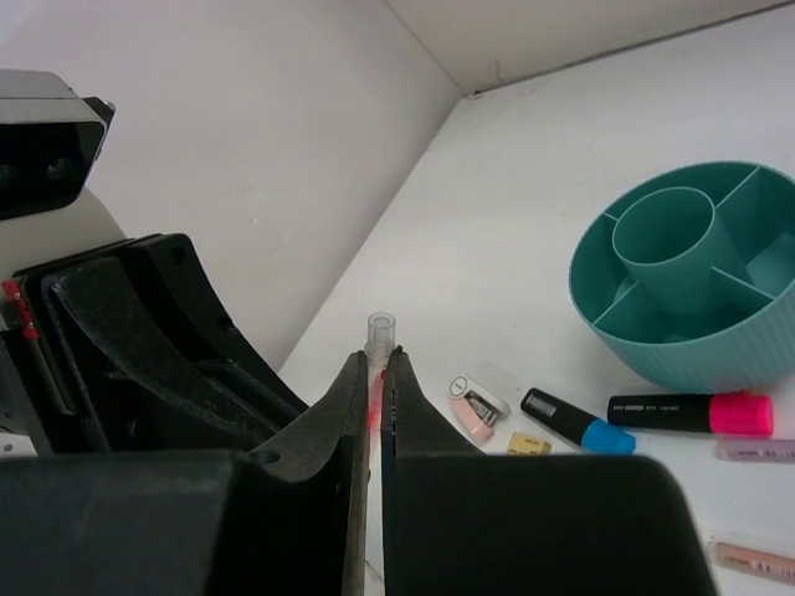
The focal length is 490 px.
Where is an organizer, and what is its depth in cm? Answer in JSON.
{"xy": [683, 270], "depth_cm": 29.2}
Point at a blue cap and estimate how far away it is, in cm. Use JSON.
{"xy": [605, 440], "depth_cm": 36.1}
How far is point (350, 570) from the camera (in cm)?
7.0
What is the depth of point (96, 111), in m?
0.165
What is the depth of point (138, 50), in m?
0.686
